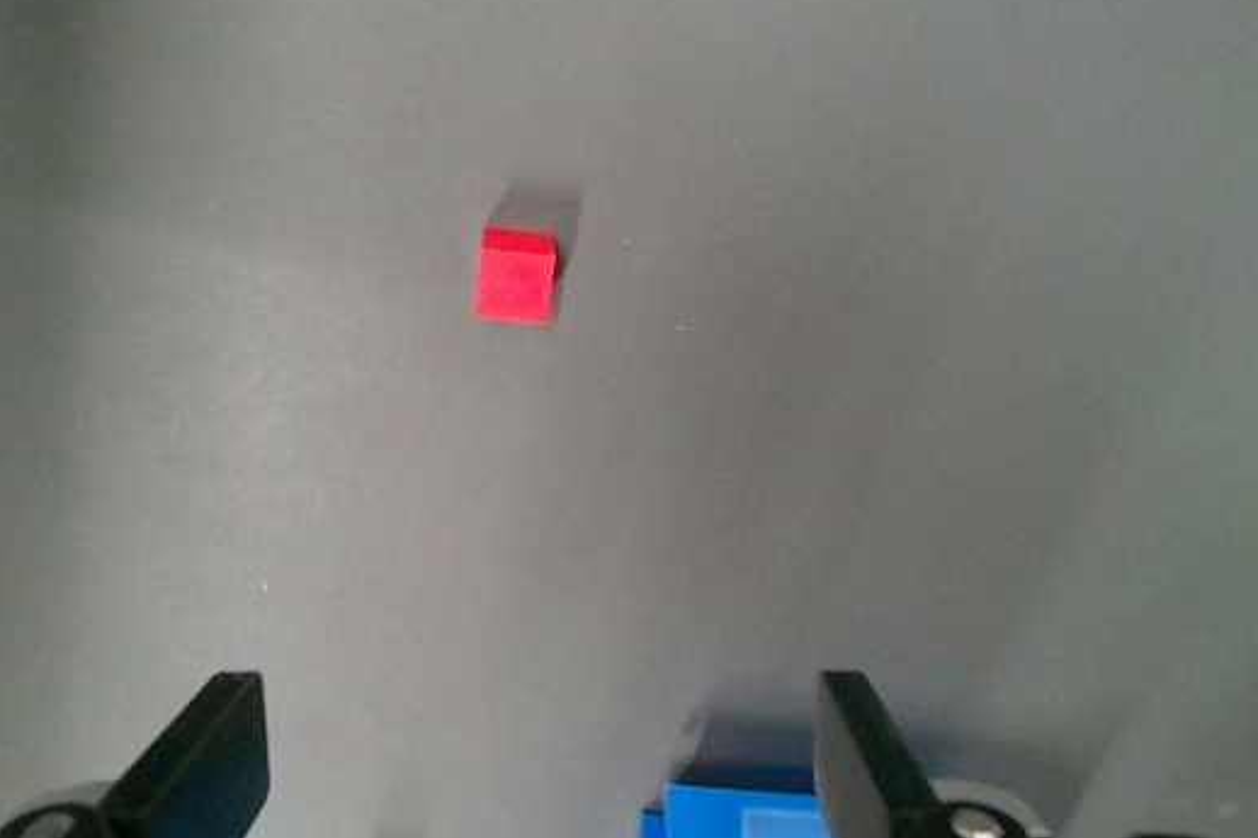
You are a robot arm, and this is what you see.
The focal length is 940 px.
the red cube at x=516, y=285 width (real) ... 1.4in.
